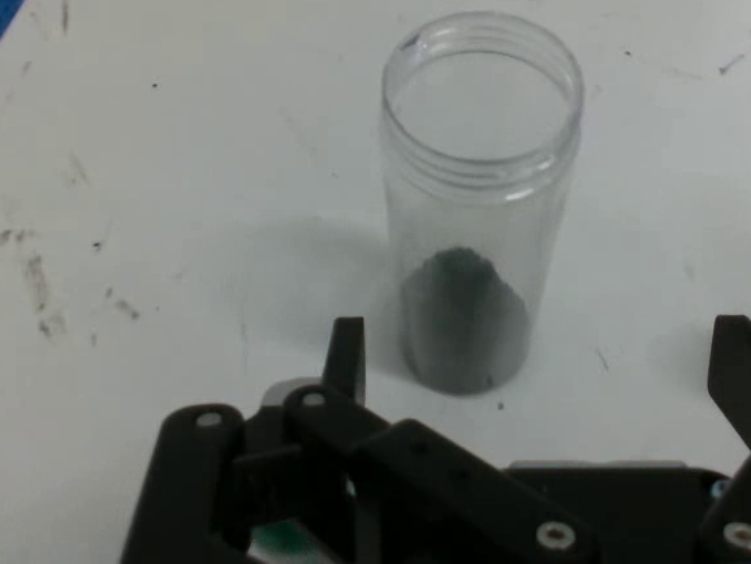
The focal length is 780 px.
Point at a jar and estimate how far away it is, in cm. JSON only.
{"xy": [479, 124], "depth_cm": 23.5}
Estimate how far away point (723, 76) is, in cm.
47.0
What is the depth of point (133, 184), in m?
0.45
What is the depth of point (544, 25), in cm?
49.9
